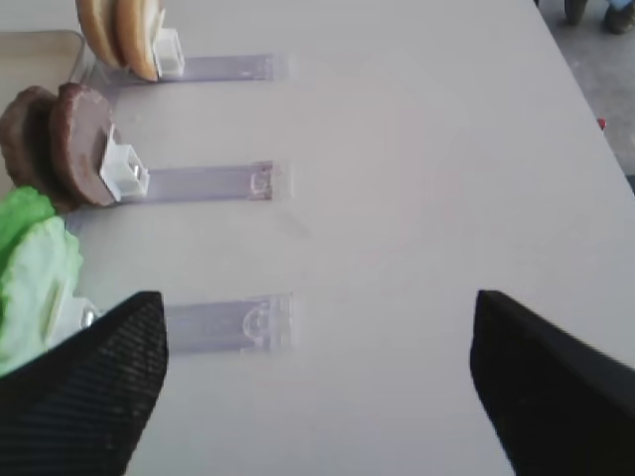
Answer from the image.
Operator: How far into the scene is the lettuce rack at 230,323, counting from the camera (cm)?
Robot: 33.0
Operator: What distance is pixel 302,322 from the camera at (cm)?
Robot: 33.0
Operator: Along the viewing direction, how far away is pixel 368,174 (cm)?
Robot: 40.6
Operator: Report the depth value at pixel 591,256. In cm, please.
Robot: 36.0
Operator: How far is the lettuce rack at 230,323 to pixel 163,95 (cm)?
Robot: 24.6
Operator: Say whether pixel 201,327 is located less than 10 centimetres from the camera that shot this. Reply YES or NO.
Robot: NO
